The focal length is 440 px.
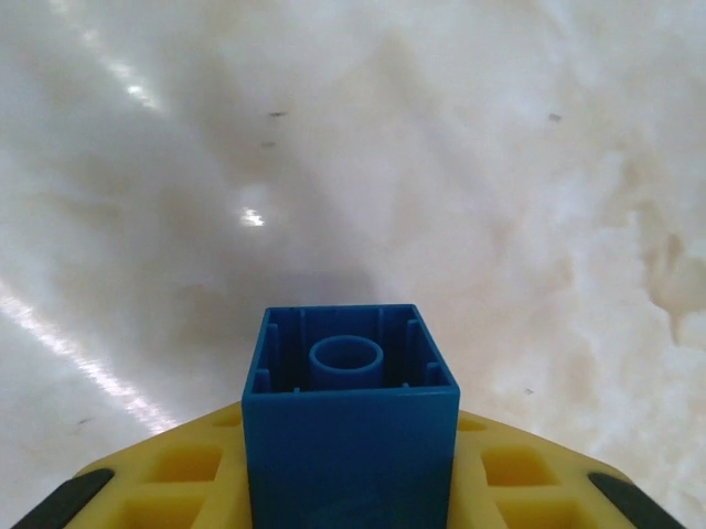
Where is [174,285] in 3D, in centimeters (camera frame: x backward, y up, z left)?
(-10.2, -0.4, 4.0)

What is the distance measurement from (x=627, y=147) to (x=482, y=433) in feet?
0.356

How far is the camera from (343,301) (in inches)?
4.59

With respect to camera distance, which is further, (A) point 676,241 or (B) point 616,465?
(B) point 616,465

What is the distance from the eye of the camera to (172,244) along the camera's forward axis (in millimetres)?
99

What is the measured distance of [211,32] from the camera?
0.091 metres

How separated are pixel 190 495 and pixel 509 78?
11.9 centimetres

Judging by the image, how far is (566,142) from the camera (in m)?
0.126

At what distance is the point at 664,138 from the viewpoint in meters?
0.137

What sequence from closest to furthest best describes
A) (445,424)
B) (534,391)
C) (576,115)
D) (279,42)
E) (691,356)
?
1. (445,424)
2. (279,42)
3. (576,115)
4. (534,391)
5. (691,356)

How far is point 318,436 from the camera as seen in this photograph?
63 millimetres

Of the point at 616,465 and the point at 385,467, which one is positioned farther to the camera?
the point at 616,465

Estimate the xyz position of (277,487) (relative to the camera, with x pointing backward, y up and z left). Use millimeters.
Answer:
(-66, -34, 11)

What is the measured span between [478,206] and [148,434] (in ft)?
0.349

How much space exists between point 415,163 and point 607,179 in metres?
0.067

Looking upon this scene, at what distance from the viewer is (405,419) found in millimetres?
63

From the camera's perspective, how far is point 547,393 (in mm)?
150

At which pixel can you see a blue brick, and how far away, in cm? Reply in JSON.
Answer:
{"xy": [351, 442], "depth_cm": 6.4}
